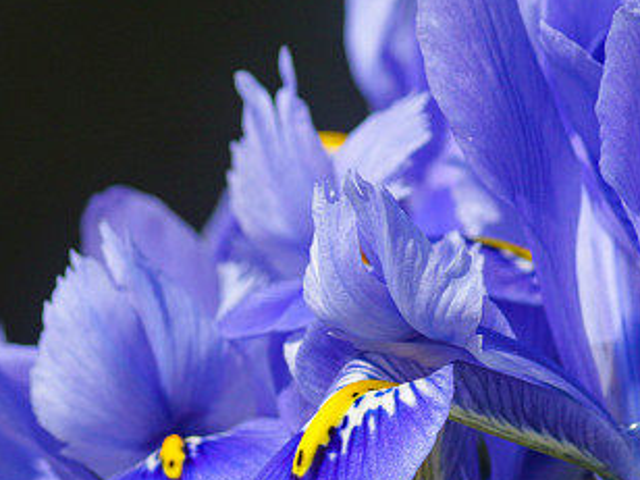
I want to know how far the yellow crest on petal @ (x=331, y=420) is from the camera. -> 0.22 m.
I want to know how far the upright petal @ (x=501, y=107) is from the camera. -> 0.23 m.
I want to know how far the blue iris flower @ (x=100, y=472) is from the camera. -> 0.25 m.
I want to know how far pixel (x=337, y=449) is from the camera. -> 0.22 m.
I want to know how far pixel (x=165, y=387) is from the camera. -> 0.24 m.
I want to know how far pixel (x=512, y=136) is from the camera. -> 0.23 m.
